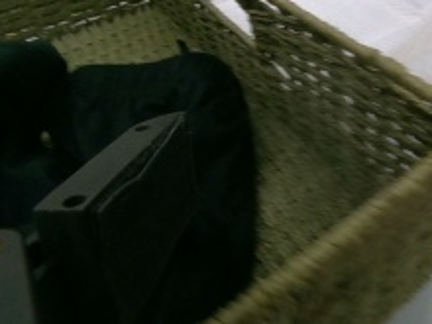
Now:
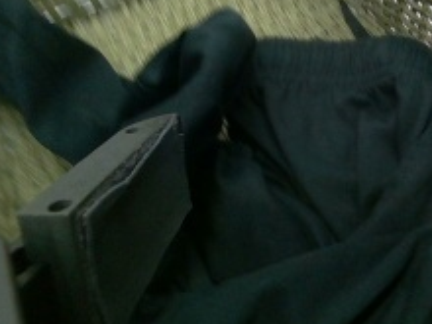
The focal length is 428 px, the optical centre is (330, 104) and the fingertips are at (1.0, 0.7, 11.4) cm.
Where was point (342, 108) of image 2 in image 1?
[139, 113]
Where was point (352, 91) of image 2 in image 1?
[152, 98]
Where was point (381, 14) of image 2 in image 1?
[209, 48]
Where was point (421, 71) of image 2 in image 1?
[199, 74]
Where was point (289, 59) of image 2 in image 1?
[101, 80]
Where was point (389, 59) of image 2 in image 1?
[180, 69]
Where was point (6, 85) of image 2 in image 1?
out of view
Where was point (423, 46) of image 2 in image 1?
[214, 58]
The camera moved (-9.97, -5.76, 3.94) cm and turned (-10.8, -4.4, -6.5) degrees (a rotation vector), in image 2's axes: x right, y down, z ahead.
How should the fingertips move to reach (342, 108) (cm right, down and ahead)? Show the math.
Same point in image 1: (139, 113)
Lens distortion: small
Without the rotation = (139, 113) rotated by (10.8, 4.4, 6.5) degrees = (179, 13)
Parallax in x = 179 - 342 = -163 px
Pixels from centre = 179 - 330 = -151 px
Depth = (focal length × move right - pixels from centre × move ahead) / parallax = (428 × (-9.97) - (-151) × 3.94) / (-163) = (-4267.16 - (-594.94)) / (-163) = -3672.22 / (-163) = 22.5 cm
Right of the camera = (x - centre x) × depth / focal length = (342 - 330) × 22.5 / 428 = 0.6 cm
Down from the camera = (y - centre y) × depth / focal length = (108 - 104) × 22.5 / 428 = 0.2 cm
From the fingertips = (right, down, depth) - fingertips = (0.6, 0.2, 22.5) - (1.0, 0.7, 11.4) = (-0.4, -0.5, 11.1) cm
Between the fingers? no
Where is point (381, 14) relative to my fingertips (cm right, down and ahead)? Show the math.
Same point in image 1: (209, 48)
Lens distortion: small
Without the rotation = (209, 48) rotated by (10.8, 4.4, 6.5) degrees = (251, -47)
Parallax in x = 251 - 381 = -130 px
Pixels from centre = 251 - 330 = -79 px
Depth = (focal length × move right - pixels from centre × move ahead) / parallax = (428 × (-9.97) - (-79) × 3.94) / (-130) = (-4267.16 - (-311.26)) / (-130) = -3955.9 / (-130) = 30.4 cm
Right of the camera = (x - centre x) × depth / focal length = (381 - 330) × 30.4 / 428 = 3.6 cm
Down from the camera = (y - centre y) × depth / focal length = (14 - 104) × 30.4 / 428 = -6.4 cm
From the fingertips = (right, down, depth) - fingertips = (3.6, -6.4, 30.4) - (1.0, 0.7, 11.4) = (2.6, -7.1, 19.0) cm
Between the fingers? no
